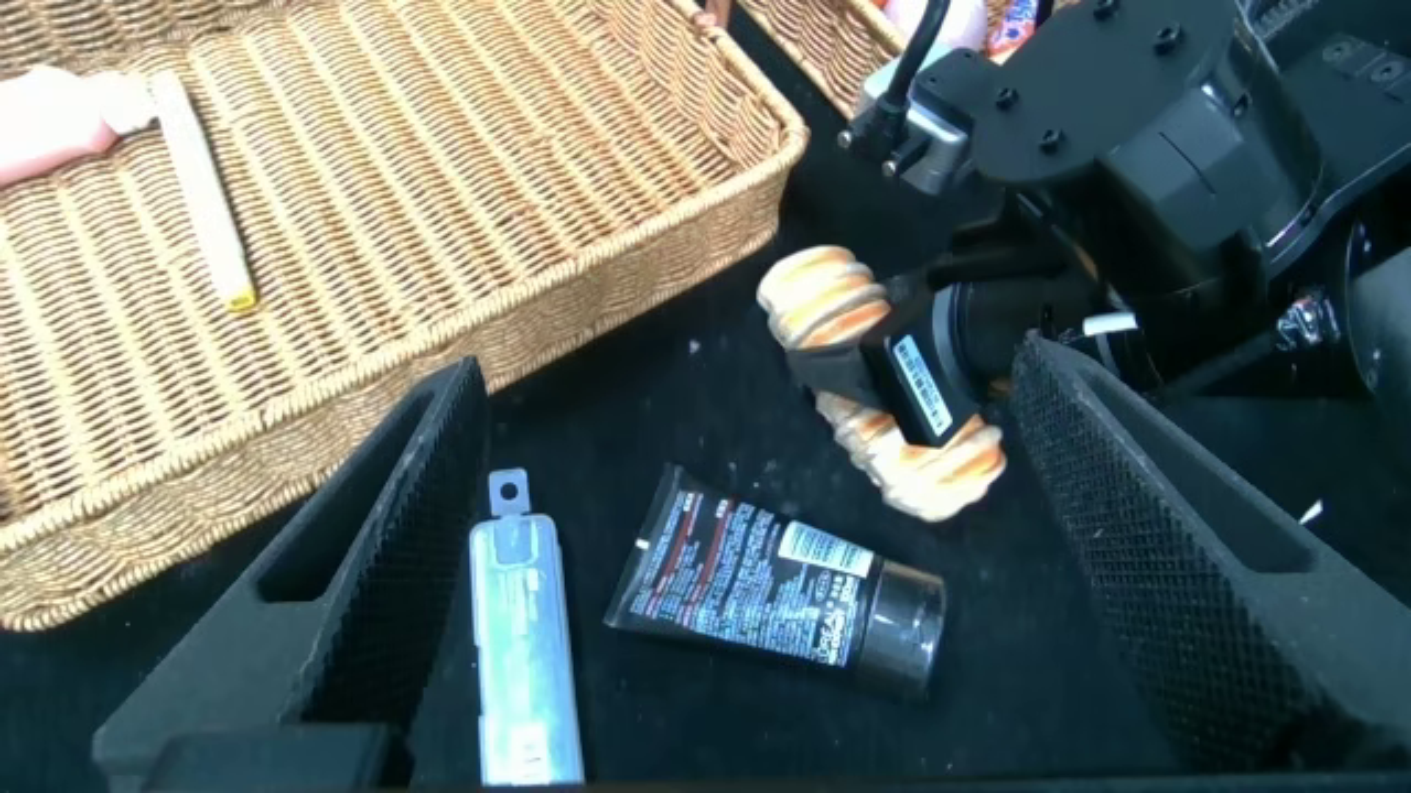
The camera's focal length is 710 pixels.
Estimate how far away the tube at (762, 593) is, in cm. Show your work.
Real span ≈ 12.9 cm
Endpoints: (635, 543), (934, 662)
Span in the image = √((934 − 635)² + (662 − 543)²) = 322 px
Distance = focal length × real span / span in the image = 710 × 12.9 / 322 = 28.4 cm
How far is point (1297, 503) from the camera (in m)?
0.353
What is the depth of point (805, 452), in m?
0.342
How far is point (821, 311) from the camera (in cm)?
33.6
